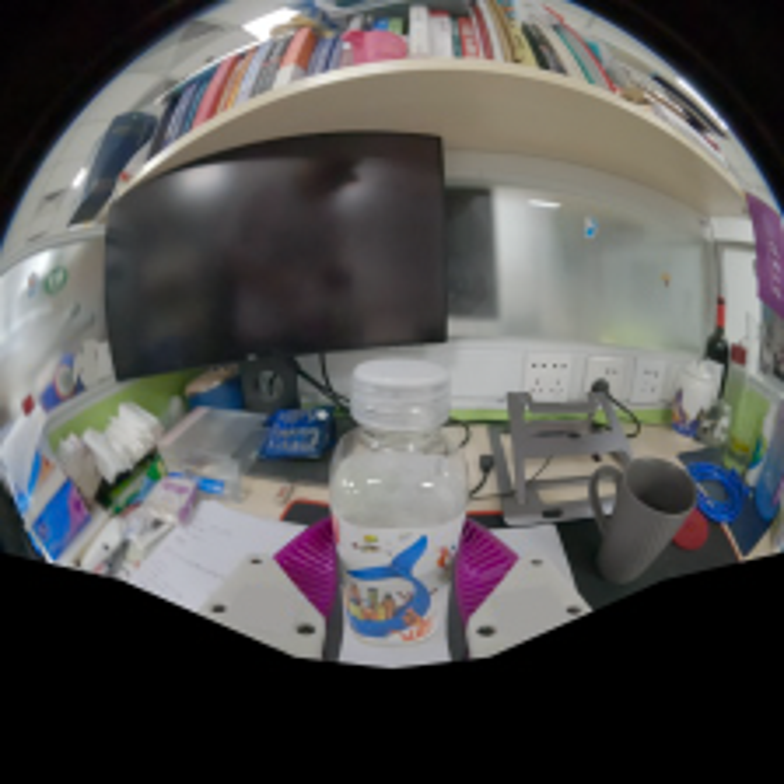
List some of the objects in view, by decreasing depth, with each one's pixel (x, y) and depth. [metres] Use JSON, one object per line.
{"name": "gray laptop stand", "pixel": [530, 439], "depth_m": 0.363}
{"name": "black monitor", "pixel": [292, 246], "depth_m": 0.355}
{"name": "white paper sheet", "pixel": [190, 565], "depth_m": 0.220}

